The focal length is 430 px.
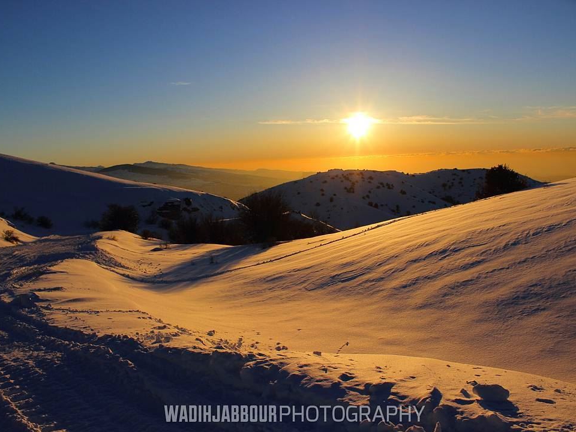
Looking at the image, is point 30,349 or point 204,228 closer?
point 30,349

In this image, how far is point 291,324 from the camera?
19.6ft

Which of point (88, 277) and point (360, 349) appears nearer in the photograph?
point (360, 349)

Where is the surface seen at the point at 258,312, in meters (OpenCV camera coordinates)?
(-0.48, 1.61, 7.06)

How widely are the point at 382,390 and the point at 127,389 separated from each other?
2.09m

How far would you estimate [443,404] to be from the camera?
2857mm

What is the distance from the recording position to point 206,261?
14082 millimetres

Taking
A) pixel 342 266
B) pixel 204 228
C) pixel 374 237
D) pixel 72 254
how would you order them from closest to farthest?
pixel 342 266 → pixel 374 237 → pixel 72 254 → pixel 204 228

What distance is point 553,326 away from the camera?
4177mm

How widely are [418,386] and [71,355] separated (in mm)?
3381

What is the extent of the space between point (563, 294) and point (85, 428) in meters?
4.71

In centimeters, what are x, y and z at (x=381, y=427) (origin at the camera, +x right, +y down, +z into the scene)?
(59, 134, 272)

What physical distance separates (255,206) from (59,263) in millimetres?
9502

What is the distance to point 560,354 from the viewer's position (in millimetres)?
3802

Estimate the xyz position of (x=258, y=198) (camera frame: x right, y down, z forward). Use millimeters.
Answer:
(-1384, -790, 19805)

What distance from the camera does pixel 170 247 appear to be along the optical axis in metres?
19.3

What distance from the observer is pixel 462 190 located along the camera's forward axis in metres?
49.8

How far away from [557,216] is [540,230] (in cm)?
71

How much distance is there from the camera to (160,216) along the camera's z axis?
120 feet

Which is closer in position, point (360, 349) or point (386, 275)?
point (360, 349)

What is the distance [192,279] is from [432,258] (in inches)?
259

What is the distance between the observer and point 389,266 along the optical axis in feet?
24.8

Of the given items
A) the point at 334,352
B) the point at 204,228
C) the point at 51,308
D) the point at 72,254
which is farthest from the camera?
the point at 204,228
